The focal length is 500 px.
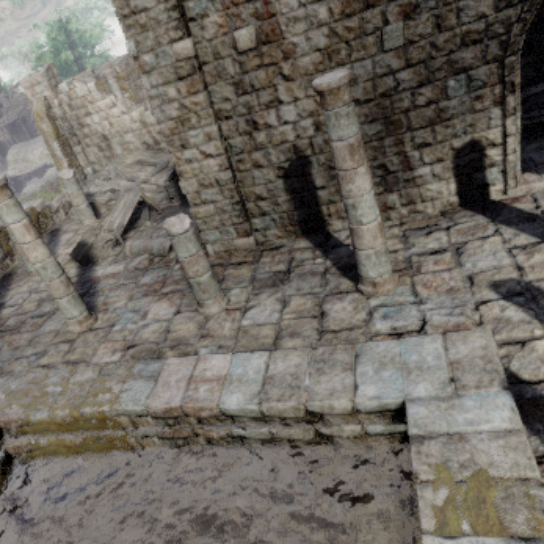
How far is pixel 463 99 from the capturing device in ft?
35.2

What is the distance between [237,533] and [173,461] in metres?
1.76

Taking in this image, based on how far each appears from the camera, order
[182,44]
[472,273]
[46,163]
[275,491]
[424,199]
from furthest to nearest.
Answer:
[46,163]
[424,199]
[182,44]
[472,273]
[275,491]

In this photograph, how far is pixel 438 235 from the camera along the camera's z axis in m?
11.0

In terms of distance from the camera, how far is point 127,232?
1683cm

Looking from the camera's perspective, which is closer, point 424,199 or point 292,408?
point 292,408

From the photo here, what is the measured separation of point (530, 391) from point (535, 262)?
3050 mm

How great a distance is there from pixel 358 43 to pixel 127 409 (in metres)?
8.24

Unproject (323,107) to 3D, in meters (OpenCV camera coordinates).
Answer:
(0.74, -2.57, 8.16)

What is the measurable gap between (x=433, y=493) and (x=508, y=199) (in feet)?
25.0

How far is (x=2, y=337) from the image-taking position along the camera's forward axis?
1256cm

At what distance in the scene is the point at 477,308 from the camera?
864cm

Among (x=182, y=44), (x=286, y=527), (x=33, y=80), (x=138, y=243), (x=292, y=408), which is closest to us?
(x=286, y=527)

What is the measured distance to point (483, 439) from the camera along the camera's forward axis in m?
6.10

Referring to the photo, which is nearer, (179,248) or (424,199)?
(179,248)

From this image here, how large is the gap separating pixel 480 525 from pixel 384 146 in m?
8.06

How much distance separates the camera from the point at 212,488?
712 centimetres

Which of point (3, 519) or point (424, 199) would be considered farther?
point (424, 199)

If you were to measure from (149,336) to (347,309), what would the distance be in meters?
4.19

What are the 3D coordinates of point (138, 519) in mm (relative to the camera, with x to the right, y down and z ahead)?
(-1954, 3600, 6944)

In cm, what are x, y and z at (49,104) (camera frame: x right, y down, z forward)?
(-989, -741, 2130)

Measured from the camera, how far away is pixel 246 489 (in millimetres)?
6964

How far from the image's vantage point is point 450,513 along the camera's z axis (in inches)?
213
